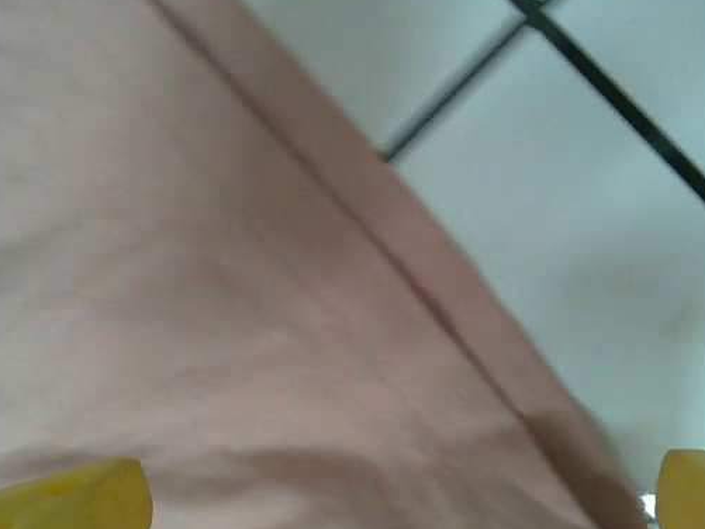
Checking point (152, 473) against point (452, 466), the one with less depth is point (452, 466).
Checking point (382, 103) against point (165, 287), the one with less depth is point (382, 103).
The range from the camera to point (307, 515) is 14cm.
